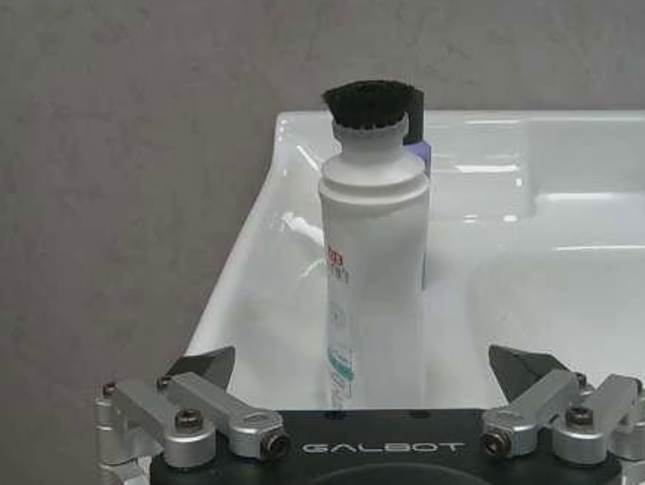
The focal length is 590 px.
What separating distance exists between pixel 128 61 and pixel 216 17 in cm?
8.9

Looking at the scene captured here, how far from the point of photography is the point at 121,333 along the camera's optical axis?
0.63 metres

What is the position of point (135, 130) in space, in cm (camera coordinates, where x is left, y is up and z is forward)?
(17.0, 10.2, 53.4)

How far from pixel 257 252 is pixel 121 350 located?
1.227 feet

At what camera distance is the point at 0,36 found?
504 mm

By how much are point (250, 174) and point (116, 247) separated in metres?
0.16

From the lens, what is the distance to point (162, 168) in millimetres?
549

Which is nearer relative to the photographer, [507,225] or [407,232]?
[407,232]

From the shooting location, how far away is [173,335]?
24.84 inches

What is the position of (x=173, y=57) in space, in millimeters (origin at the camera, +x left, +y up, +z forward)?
(129, 160, 503)

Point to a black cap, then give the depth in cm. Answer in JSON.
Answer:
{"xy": [370, 104], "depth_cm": 19.4}

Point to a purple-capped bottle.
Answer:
[415,131]

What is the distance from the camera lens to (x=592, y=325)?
42.6 cm

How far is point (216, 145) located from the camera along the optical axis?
1.754 ft

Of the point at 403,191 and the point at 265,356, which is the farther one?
the point at 265,356

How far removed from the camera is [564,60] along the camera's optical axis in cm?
48.2

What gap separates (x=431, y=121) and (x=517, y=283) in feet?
0.52

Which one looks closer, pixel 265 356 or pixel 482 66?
pixel 265 356

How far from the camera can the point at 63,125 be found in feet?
1.76
